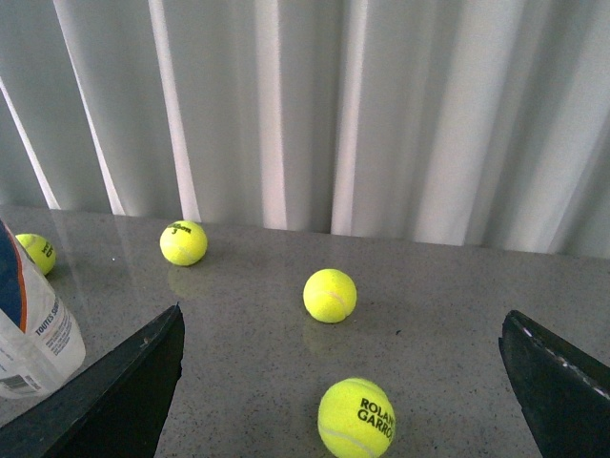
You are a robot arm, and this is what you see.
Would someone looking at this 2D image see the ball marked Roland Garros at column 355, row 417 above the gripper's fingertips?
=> No.
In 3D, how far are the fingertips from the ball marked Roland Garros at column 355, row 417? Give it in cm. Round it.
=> 23 cm.
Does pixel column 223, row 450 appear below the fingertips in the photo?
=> Yes.
